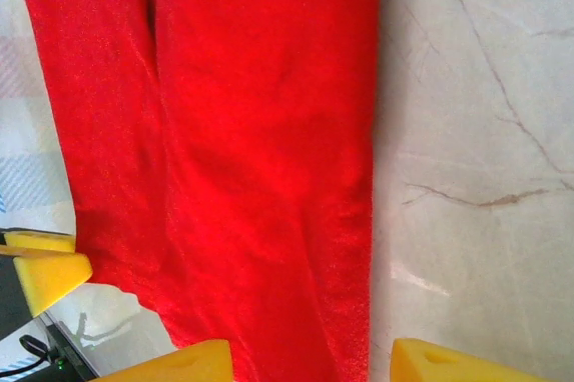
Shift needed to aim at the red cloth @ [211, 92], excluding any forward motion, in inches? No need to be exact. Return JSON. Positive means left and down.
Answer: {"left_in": 1, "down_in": -2}
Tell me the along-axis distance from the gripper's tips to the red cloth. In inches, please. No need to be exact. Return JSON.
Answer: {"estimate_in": 2}
